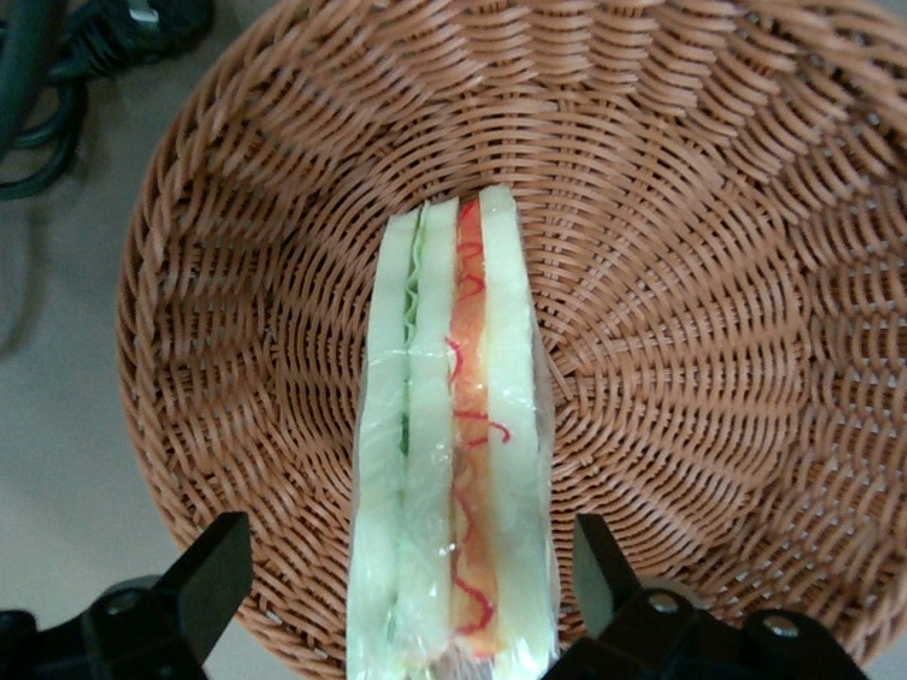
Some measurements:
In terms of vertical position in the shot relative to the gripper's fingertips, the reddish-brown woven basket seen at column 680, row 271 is further up.
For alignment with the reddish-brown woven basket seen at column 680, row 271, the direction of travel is right.
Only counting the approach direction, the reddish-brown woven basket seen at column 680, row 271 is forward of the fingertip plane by 5.0 centimetres.
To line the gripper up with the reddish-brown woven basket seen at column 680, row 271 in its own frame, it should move 9.4 centimetres right and 7.3 centimetres up.
